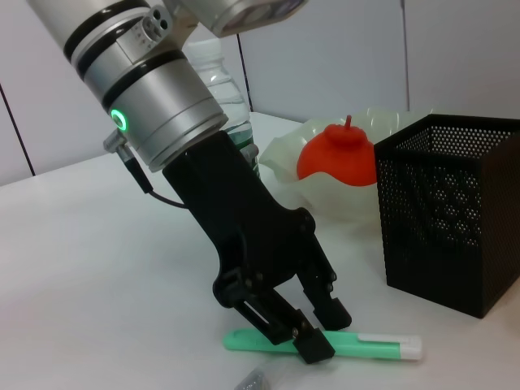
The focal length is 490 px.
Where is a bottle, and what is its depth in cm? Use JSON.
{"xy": [205, 54], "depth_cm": 45.3}
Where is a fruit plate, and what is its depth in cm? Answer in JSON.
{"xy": [335, 199], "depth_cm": 44.5}
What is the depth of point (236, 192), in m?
0.269
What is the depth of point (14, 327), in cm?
40.1
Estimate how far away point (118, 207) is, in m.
0.606
